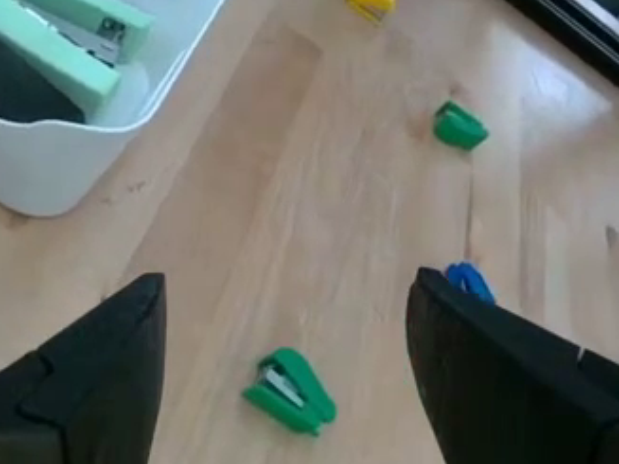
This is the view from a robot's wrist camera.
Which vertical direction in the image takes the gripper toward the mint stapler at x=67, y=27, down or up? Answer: Up.
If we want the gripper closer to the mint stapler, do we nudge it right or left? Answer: Left.
